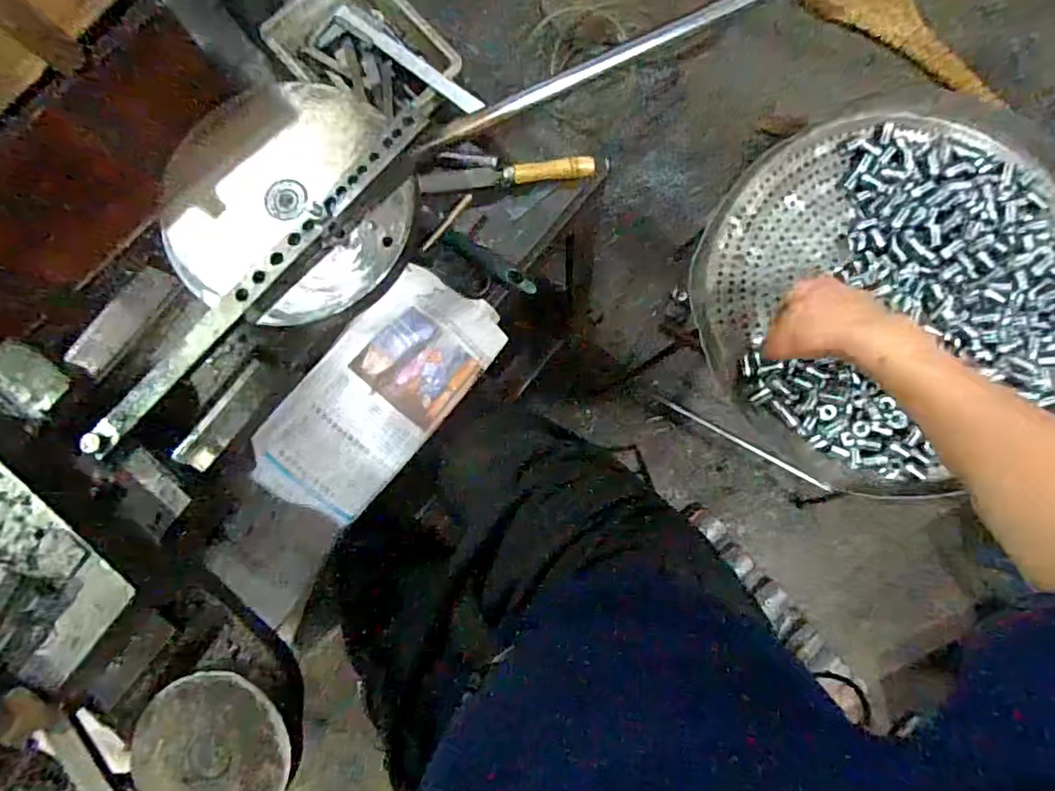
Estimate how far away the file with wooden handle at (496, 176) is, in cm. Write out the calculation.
Edges: (418, 185), (597, 167)
True span ≈ 17.2 cm
Span in pixels = √((597 − 418)² + (185 − 167)²) = 180 px
Focal length ≈ 600 px
Depth = focal length × true span / span in pixels = 600 × 17.2 / 180 = 57.3 cm
